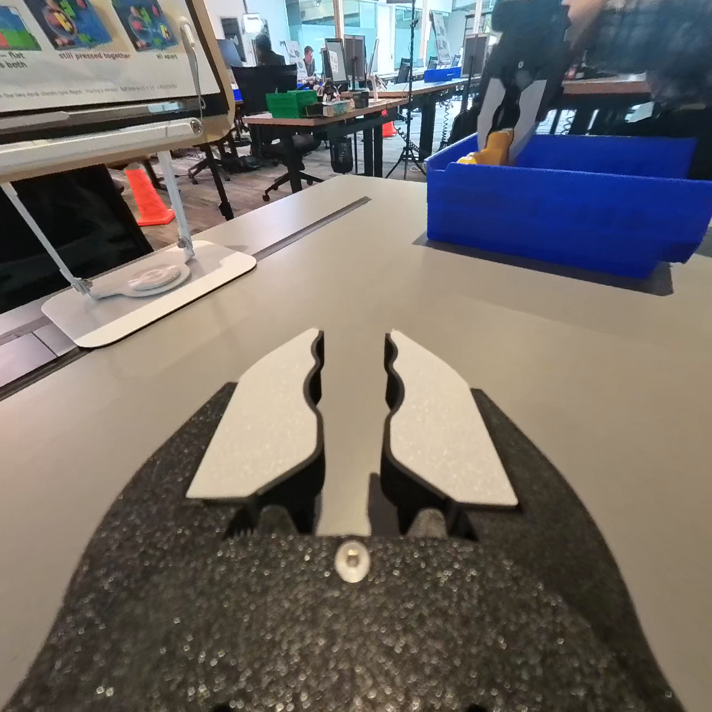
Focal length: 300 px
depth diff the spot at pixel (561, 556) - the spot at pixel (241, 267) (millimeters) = -353
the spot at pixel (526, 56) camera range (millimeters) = 365
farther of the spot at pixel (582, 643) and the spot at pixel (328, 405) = spot at pixel (328, 405)
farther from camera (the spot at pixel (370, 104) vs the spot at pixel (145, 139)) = spot at pixel (370, 104)
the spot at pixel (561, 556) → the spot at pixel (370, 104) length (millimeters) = 3119
